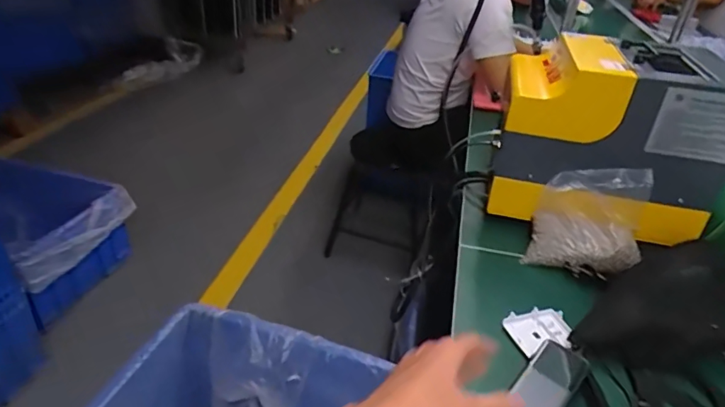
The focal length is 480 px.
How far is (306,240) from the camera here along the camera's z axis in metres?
1.788

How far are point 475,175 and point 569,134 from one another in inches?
7.82

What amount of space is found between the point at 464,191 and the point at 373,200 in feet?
2.691

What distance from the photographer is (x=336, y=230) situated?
174.0 centimetres

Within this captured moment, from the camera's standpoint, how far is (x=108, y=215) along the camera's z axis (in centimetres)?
147.8

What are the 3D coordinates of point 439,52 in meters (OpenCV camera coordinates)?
(0.215, -0.423, 1.324)

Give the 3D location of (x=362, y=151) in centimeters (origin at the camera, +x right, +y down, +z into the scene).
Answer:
(0.0, -17.5, 161.1)

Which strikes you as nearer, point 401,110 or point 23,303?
point 23,303

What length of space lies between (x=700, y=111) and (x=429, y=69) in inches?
30.66

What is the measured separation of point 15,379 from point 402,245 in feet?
3.858

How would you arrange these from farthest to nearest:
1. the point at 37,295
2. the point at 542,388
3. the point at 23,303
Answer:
1. the point at 37,295
2. the point at 23,303
3. the point at 542,388

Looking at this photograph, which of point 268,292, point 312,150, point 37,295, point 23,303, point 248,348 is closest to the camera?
point 248,348

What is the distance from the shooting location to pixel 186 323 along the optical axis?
0.813 m

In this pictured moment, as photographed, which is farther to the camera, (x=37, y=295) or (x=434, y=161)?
(x=434, y=161)

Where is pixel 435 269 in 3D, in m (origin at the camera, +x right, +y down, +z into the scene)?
(0.183, 0.164, 1.213)

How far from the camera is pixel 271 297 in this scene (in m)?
1.795

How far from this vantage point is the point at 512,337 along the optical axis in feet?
2.009

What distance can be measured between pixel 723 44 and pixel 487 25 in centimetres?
128.6

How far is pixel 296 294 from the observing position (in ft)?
5.947

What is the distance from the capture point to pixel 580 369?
0.529 m

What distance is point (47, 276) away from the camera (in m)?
1.289

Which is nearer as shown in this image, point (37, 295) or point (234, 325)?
point (234, 325)

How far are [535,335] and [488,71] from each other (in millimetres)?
793
